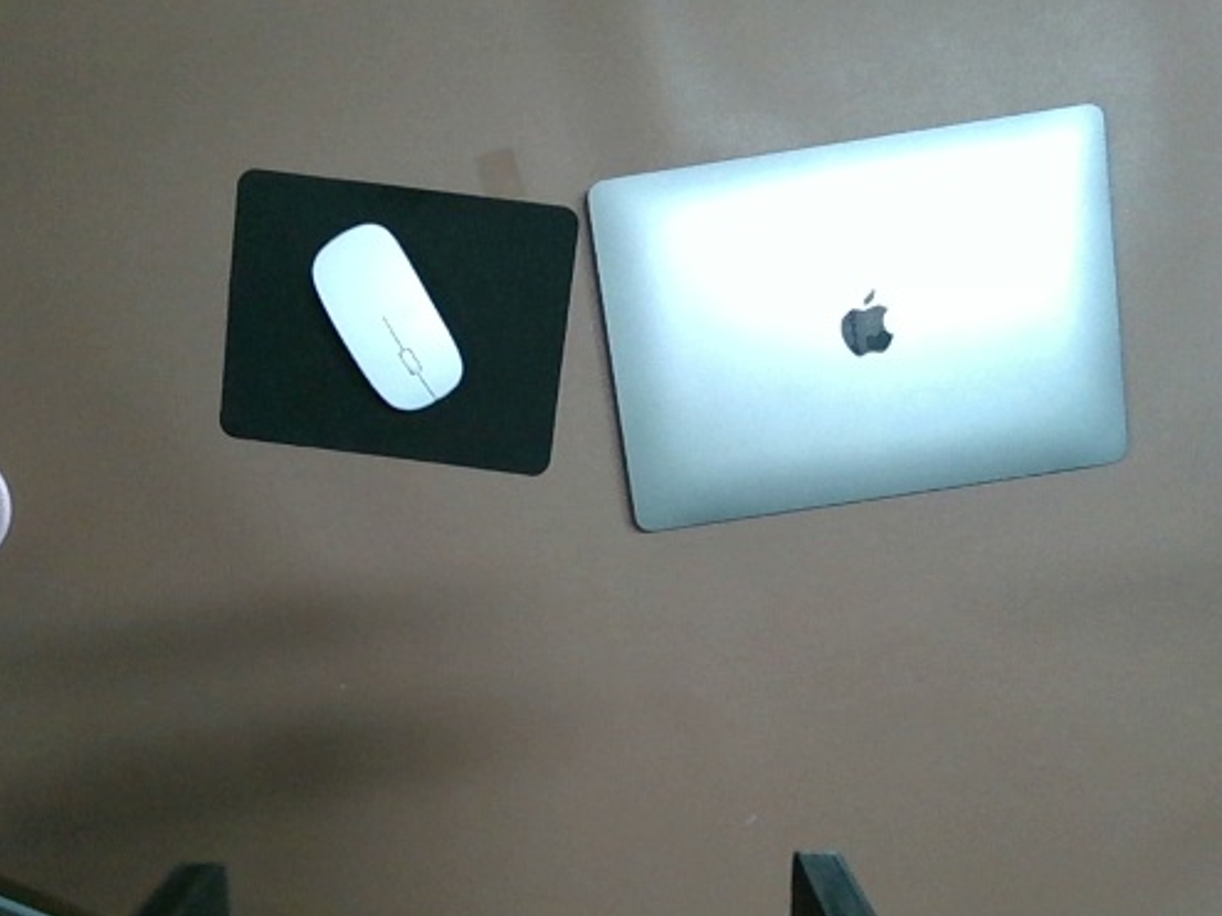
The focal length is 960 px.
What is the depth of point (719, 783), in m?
0.621
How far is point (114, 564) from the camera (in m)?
0.610
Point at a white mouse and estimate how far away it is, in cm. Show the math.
Position in the image: (383, 314)
Opposite edges: (338, 235), (434, 402)
Apparent size = √((434 - 338)² + (402 - 235)²) = 193 px
Actual size ≈ 11.3 cm
Depth = focal length · actual size / apparent size = 960 · 11.3 / 193 = 56.2 cm
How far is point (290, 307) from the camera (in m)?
0.583
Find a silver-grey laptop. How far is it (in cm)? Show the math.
Position in the image: (872, 319)
Opposite edges: (610, 357), (1115, 281)
Apparent size = √((1115 - 610)² + (357 - 281)²) = 511 px
Actual size ≈ 30.4 cm
Depth = focal length · actual size / apparent size = 960 · 30.4 / 511 = 57.1 cm
